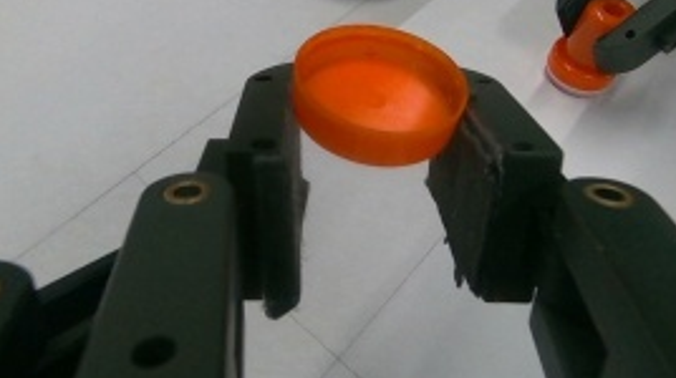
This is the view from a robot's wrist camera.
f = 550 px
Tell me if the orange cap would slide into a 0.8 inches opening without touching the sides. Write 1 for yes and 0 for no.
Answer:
0
